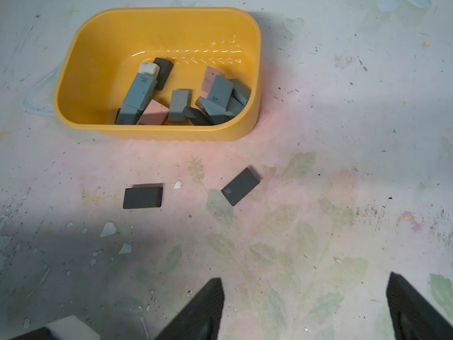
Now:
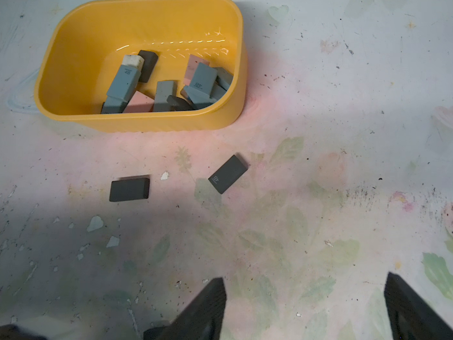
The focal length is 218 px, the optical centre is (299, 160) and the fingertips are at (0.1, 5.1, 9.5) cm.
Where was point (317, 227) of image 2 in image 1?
[327, 243]
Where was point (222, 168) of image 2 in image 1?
[235, 180]
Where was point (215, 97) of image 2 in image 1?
[231, 110]
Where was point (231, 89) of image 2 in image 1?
[248, 106]
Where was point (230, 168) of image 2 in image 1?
[243, 181]
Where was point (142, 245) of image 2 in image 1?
[154, 254]
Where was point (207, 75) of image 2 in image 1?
[224, 89]
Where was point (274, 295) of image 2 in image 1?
[282, 309]
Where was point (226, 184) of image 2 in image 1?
[239, 196]
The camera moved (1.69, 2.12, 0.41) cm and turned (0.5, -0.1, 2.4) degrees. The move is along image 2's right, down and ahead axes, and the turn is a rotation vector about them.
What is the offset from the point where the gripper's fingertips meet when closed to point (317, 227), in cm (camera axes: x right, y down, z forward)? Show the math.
Same point in image 1: (327, 243)
Lens distortion: small, but non-square pixels can throw off triangulation
Depth by eye ≈ 26.8 cm
Right of the camera ≈ 2.3 cm
Down from the camera ≈ 7.7 cm
Offset = (right, down, depth) - fingertips = (2.3, 7.7, 26.8) - (0.1, 5.1, 9.5) = (2.2, 2.6, 17.3) cm
If I closed now, would that point be between the fingertips? no
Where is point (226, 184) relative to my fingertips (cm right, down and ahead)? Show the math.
Same point in image 1: (239, 196)
Lens distortion: small
Corrected for the turn = (239, 196) rotated by (-0.5, 0.1, -2.4) degrees = (241, 200)
Parallax in y = 200 - 184 = 16 px
Pixels from centre = 200 - 160 = 40 px
Depth = (focal length × move down - pixels from centre × move ahead) / parallax = (218 × 2.12 - 40 × 0.41) / 16 = (462.16 - 16.4) / 16 = 445.76 / 16 = 27.9 cm
Right of the camera ≈ -9.2 cm
Down from the camera ≈ 2.8 cm
Offset = (right, down, depth) - fingertips = (-9.2, 2.8, 27.9) - (0.1, 5.1, 9.5) = (-9.3, -2.3, 18.4) cm
If I closed now, would that point be between the fingertips? no
